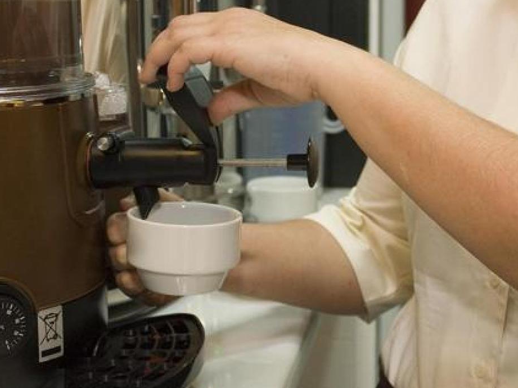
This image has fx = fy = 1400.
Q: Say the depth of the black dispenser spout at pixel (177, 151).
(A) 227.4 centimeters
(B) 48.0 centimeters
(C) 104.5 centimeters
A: C
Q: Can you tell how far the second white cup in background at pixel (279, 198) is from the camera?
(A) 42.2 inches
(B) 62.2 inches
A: B
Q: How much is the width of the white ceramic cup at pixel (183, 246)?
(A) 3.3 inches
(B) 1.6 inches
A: A
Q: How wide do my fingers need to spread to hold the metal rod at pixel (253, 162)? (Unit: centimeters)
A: 0.6 centimeters
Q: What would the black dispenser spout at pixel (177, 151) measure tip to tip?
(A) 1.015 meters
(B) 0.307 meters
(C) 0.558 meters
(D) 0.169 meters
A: D
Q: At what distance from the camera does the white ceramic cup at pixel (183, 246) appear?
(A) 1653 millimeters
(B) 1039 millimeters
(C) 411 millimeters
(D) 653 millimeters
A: B
